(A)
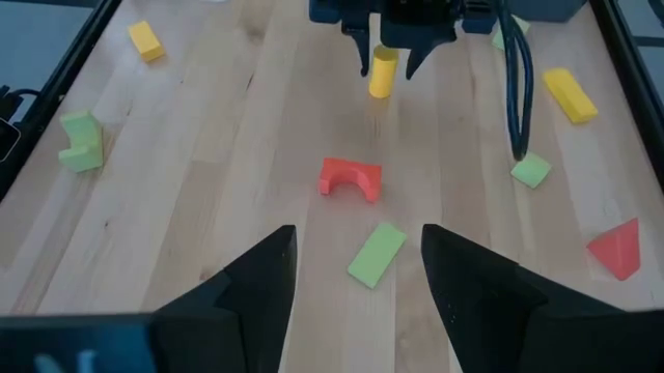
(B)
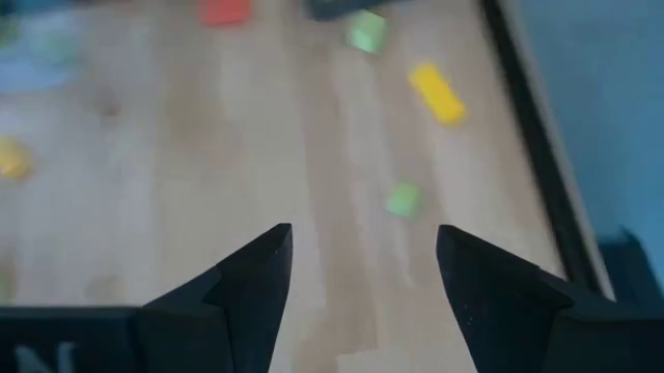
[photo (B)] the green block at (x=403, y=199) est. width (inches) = 1.2
